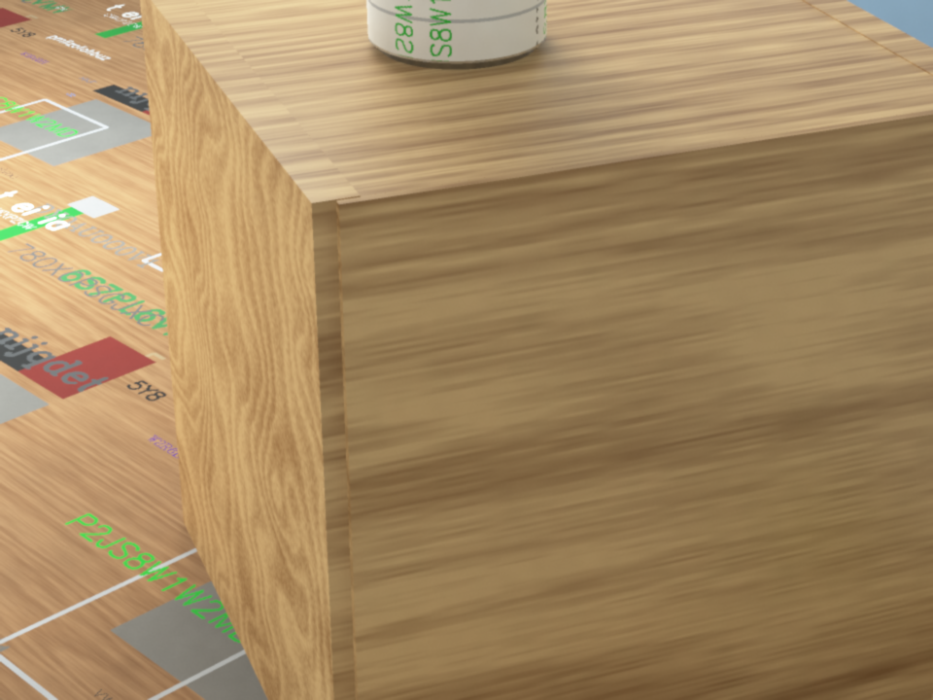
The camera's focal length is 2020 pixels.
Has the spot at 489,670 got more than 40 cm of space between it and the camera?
yep
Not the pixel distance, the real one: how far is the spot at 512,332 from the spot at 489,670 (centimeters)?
14.9 cm
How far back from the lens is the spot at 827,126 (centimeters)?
75.2 cm
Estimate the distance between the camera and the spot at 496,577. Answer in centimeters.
78.4 cm
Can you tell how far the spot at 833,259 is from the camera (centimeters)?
77.6 cm
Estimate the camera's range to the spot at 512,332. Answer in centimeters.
73.8 cm
